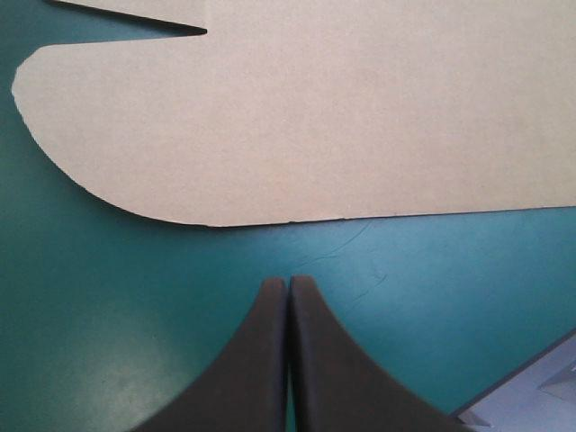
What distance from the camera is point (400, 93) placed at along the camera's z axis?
227 mm

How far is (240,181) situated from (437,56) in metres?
0.120

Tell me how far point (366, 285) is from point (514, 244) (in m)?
0.073

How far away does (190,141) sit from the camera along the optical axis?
225 mm

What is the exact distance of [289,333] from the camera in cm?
9.8

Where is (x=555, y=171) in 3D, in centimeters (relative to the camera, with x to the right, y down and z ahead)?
(13.2, -1.1, 21.9)

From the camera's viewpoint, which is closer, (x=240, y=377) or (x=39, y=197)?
(x=240, y=377)

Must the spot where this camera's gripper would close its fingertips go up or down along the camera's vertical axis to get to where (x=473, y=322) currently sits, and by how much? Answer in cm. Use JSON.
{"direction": "down", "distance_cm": 2.8}

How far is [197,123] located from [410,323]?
14.2cm

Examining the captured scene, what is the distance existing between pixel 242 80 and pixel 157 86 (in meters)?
0.044

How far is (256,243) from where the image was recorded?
0.216 metres

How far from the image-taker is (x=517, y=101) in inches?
8.85

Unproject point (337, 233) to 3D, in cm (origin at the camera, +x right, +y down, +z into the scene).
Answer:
(2.6, 1.9, 21.6)

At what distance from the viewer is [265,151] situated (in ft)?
0.734

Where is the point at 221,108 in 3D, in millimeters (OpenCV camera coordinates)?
(-32, -44, 228)

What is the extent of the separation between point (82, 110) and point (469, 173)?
0.197 meters

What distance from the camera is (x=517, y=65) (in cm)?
22.8

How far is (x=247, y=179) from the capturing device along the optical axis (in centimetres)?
22.1

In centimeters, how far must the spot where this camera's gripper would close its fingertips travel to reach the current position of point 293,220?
9.9

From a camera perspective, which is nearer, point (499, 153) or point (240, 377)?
point (240, 377)

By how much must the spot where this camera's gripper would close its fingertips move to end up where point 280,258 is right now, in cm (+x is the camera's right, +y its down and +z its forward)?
(-0.4, 0.0, 9.5)

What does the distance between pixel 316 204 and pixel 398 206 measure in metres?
0.040

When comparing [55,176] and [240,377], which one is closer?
[240,377]

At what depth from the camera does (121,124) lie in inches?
8.97

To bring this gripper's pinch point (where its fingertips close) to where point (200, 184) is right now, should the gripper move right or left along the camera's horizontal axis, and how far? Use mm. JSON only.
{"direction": "left", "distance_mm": 44}
